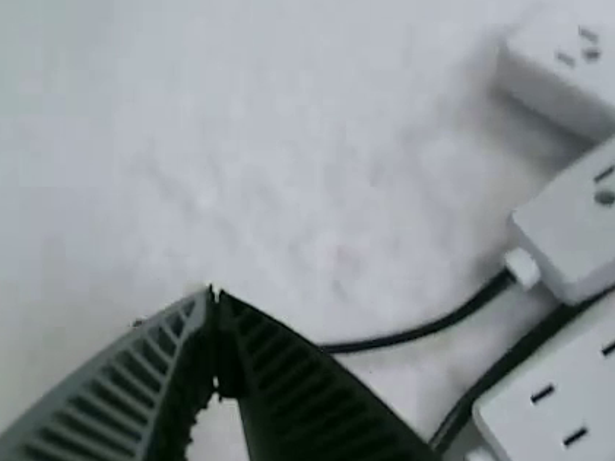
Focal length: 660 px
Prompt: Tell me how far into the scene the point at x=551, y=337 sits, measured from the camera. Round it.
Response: The distance between the lens and the point at x=551, y=337 is 20 centimetres.

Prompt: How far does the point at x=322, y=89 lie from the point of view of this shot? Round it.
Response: The distance from the camera to the point at x=322, y=89 is 25 centimetres.

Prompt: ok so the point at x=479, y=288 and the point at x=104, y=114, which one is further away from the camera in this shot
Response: Of the two, the point at x=479, y=288 and the point at x=104, y=114, the farther is the point at x=104, y=114.

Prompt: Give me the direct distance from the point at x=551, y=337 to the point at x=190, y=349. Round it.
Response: A string stretched from the point at x=551, y=337 to the point at x=190, y=349 would measure 13 centimetres.

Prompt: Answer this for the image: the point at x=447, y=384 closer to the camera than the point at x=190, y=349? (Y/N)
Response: N

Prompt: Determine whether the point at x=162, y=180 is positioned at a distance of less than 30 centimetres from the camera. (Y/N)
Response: Y

